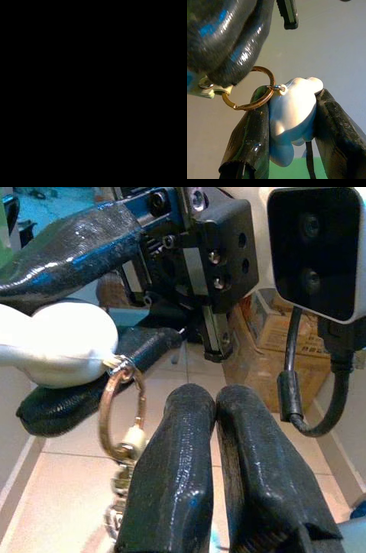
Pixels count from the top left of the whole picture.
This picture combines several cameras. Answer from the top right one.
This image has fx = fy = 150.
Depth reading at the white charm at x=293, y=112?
7.4 cm

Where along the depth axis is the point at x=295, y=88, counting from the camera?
7.9 cm

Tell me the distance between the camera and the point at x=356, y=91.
41.3 cm

